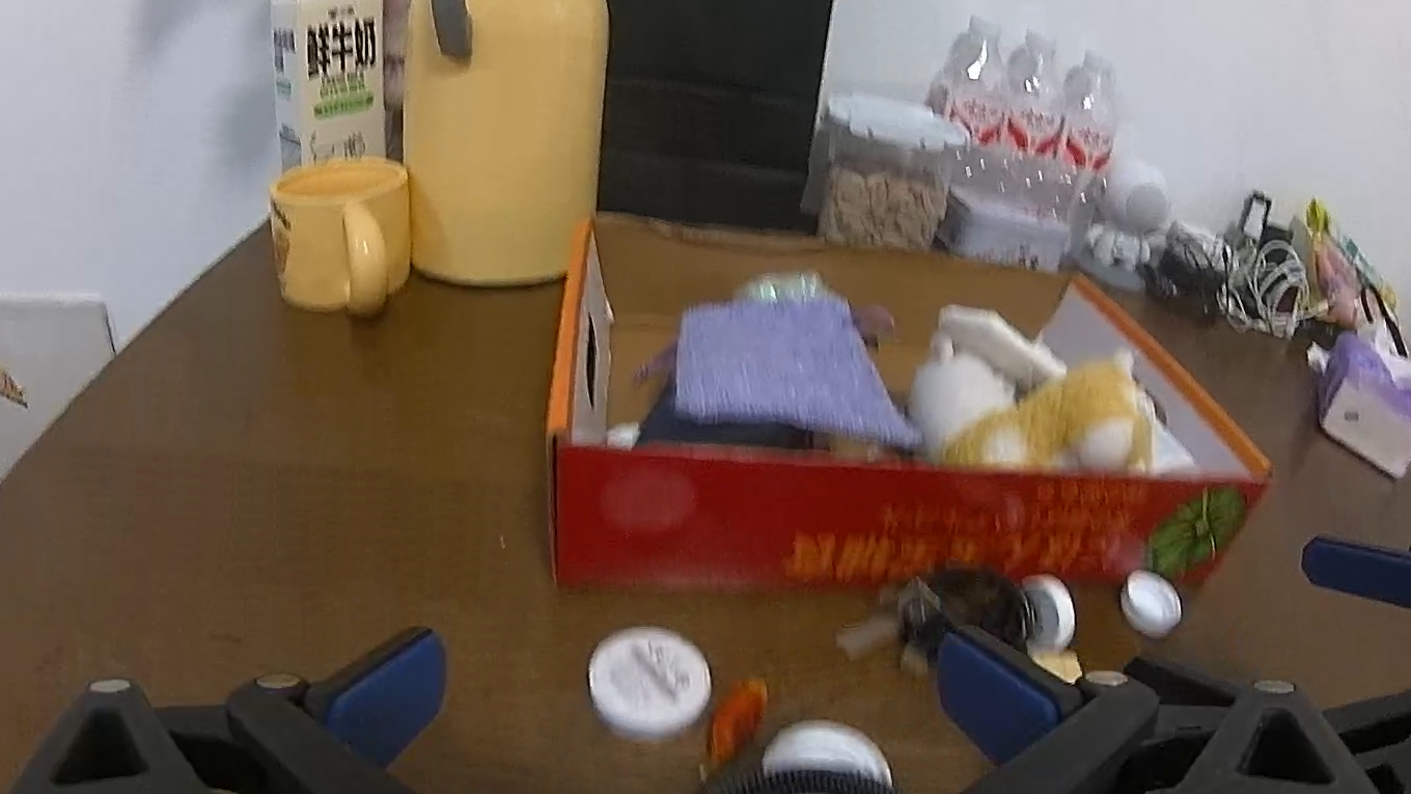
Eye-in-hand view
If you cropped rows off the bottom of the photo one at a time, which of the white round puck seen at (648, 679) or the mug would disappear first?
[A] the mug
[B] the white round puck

[B]

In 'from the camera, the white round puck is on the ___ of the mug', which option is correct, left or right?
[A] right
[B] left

[A]

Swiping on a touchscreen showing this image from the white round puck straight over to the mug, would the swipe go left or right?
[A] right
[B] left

[B]

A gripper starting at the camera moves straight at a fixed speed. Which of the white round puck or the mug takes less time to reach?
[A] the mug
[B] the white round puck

[B]

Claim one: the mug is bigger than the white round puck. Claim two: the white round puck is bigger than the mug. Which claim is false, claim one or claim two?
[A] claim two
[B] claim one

[A]

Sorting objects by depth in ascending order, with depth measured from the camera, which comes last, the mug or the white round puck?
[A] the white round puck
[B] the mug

[B]

